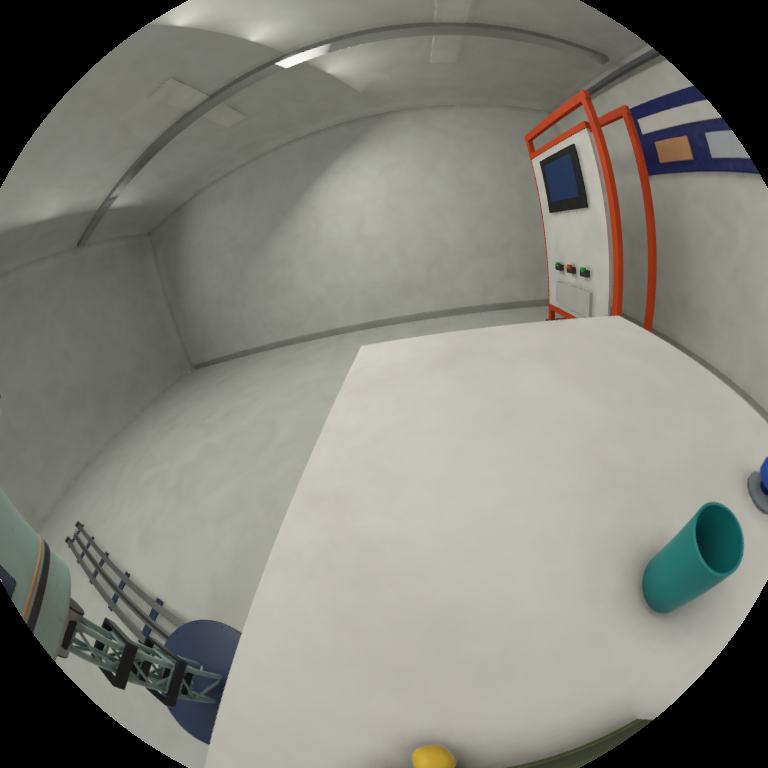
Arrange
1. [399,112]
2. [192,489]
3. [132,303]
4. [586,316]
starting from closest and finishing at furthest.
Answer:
[192,489] → [586,316] → [399,112] → [132,303]

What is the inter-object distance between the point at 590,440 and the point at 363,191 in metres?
3.875

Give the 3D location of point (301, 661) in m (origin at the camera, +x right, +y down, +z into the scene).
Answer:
(-0.071, 0.239, 0.122)

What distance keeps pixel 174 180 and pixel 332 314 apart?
3.516 metres

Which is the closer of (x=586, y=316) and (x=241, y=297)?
(x=586, y=316)

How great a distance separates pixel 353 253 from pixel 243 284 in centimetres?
197.5

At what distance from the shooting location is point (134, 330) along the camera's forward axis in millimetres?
3149

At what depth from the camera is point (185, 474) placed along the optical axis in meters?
1.570

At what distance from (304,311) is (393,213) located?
2029 mm

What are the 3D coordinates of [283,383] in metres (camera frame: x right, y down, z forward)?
(-1.104, -0.005, 2.708)

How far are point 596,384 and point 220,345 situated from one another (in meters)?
5.414

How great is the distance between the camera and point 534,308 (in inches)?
129.64

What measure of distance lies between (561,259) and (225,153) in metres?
4.454

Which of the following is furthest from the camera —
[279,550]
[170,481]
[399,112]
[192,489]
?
[399,112]

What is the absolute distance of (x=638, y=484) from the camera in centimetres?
18.3

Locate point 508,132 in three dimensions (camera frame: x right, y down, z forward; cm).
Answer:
(179.5, -362.5, 215.9)

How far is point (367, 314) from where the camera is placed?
3846mm

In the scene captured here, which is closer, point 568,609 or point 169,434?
point 568,609

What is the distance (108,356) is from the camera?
258.3 cm

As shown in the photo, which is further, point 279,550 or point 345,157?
point 345,157

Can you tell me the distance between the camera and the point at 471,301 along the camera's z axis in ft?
11.734

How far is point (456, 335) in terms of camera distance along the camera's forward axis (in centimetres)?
69.3

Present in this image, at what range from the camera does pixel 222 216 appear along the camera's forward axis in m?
3.126
